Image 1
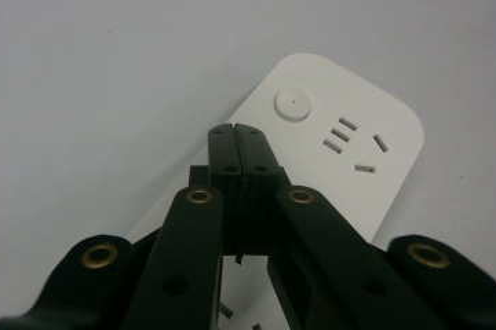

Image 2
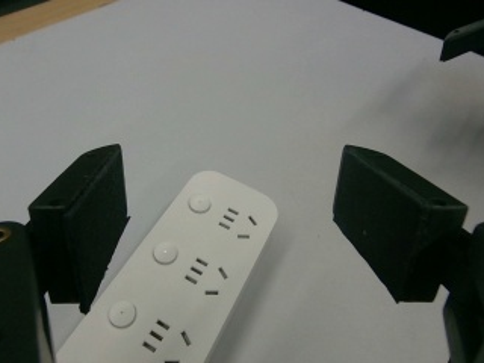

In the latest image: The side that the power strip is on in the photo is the left.
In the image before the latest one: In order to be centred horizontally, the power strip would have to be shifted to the left.
